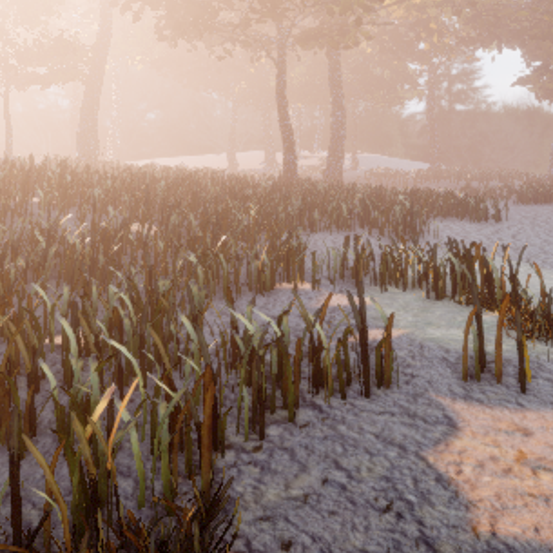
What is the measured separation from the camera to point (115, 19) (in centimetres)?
4985

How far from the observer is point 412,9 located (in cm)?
4665

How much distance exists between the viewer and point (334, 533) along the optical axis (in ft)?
15.1

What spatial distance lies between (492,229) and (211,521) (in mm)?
22792

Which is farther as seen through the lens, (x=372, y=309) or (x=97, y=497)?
(x=372, y=309)

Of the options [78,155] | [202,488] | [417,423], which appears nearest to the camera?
[202,488]

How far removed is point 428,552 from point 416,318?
6.29m

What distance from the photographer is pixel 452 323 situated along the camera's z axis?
10090 mm

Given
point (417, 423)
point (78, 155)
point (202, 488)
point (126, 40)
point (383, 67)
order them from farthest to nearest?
point (383, 67) → point (126, 40) → point (78, 155) → point (417, 423) → point (202, 488)

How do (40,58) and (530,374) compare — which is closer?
(530,374)

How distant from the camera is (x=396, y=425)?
635 centimetres

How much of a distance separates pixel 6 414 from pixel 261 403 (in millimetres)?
2446

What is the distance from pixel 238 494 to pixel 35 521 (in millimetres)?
1586

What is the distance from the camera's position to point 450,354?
8541 millimetres

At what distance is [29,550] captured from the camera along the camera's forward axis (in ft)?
12.7

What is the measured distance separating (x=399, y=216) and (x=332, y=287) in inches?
353

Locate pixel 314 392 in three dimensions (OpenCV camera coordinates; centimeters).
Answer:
(40, 128, 719)

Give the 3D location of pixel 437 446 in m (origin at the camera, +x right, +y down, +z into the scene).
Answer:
(1.45, 1.50, 5.91)

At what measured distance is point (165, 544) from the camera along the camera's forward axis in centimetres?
401

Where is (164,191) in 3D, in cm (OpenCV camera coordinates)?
(-408, -314, 2029)

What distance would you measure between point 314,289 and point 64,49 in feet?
86.9

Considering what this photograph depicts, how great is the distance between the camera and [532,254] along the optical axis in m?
19.8

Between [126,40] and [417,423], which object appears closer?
[417,423]
